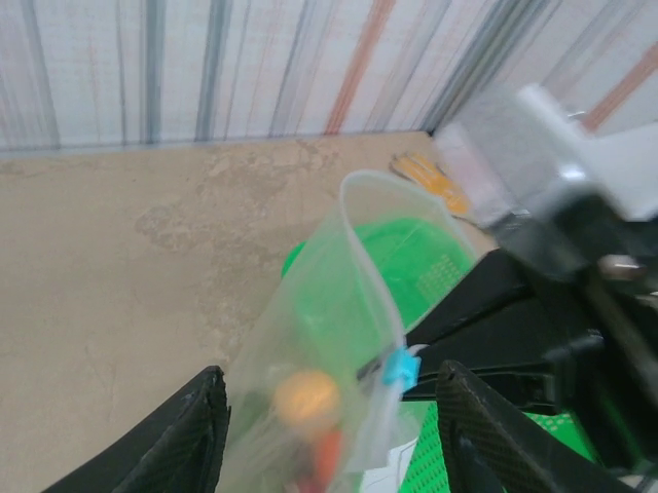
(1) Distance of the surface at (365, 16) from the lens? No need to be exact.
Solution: 0.64 meters.
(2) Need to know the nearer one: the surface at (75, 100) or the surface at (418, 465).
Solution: The surface at (418, 465).
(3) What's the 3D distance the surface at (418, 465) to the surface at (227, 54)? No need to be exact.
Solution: 0.59 meters.
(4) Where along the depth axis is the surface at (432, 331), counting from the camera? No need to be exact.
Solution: 0.15 meters.
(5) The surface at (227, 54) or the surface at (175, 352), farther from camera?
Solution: The surface at (227, 54).
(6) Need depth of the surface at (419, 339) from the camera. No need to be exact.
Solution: 0.16 meters.
